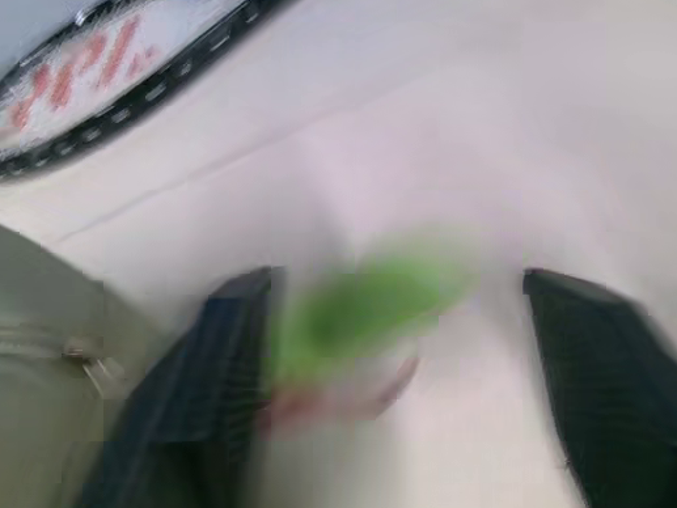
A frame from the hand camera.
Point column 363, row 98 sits 10.2 in from the camera.
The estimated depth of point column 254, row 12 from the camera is 14.5 in.
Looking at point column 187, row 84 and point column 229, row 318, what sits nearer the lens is point column 229, row 318.
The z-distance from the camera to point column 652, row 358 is 2.6 in.
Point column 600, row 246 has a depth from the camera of 5.9 in.
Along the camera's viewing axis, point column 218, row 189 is 10.8 in out.
